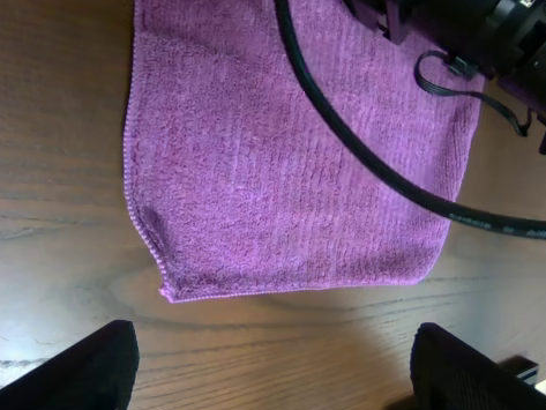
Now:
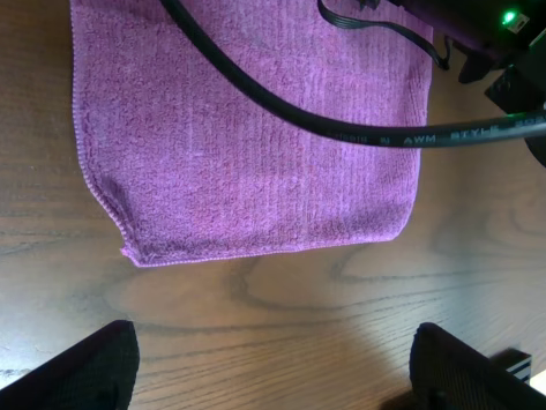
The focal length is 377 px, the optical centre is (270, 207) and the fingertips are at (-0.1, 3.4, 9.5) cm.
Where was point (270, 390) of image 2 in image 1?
[275, 390]
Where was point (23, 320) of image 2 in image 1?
[23, 310]
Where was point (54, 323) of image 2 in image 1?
[56, 315]
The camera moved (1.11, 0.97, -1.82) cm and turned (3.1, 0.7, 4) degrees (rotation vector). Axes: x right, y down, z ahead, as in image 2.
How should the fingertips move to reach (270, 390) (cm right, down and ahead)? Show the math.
Match in image 1: (275, 390)
Lens distortion: small
Without the rotation = (275, 390) rotated by (-3.1, -0.7, -4) degrees = (284, 415)
Shift in y = 415 - 390 = 25 px
Pixels from centre = 415 - 207 = 208 px
Depth = (focal length · move down - pixels from centre · move ahead) / shift = (377 · 0.97 - 208 · (-1.82)) / 25 = (365.69 - (-378.56)) / 25 = 744.25 / 25 = 29.8 cm
Right of the camera = (x - centre x) · depth / focal length = (270 - 270) · 29.8 / 377 = 0.0 cm
Down from the camera = (y - centre y) · depth / focal length = (390 - 207) · 29.8 / 377 = 14.5 cm
Offset = (right, down, depth) - fingertips = (0.0, 14.5, 29.8) - (-0.1, 3.4, 9.5) = (0.1, 11.1, 20.3) cm
If I closed now, would that point be between the fingertips? no
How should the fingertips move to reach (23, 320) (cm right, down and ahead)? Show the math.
Match in image 1: (23, 310)
Lens distortion: small
Without the rotation = (23, 310) rotated by (-3.1, -0.7, -4) degrees = (21, 351)
Shift in y = 351 - 320 = 31 px
Pixels from centre = 351 - 207 = 144 px
Depth = (focal length · move down - pixels from centre · move ahead) / shift = (377 · 0.97 - 144 · (-1.82)) / 31 = (365.69 - (-262.08)) / 31 = 627.77 / 31 = 20.3 cm
Right of the camera ≈ -13.5 cm
Down from the camera ≈ 6.2 cm
Offset = (right, down, depth) - fingertips = (-13.5, 6.2, 20.3) - (-0.1, 3.4, 9.5) = (-13.4, 2.8, 10.8) cm
If I closed now, would that point be between the fingertips? no
